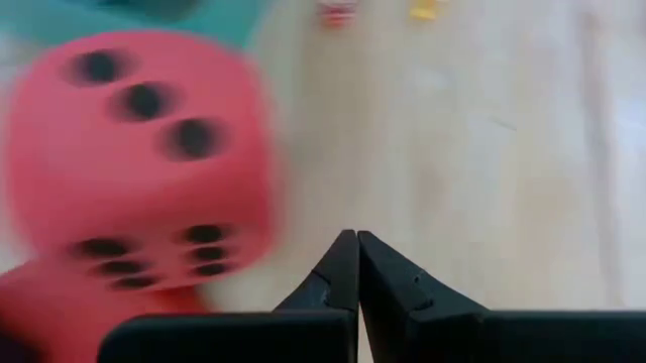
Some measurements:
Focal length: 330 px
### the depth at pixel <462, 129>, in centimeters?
Roughly 19.7 cm.

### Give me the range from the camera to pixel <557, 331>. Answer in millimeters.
Roughly 35 mm.

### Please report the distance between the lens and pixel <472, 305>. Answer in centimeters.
Roughly 6.1 cm.

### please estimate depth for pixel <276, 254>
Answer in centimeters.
Roughly 17.7 cm.

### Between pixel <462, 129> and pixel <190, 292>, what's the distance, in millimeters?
Roughly 178 mm.

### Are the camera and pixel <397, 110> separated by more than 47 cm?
No.

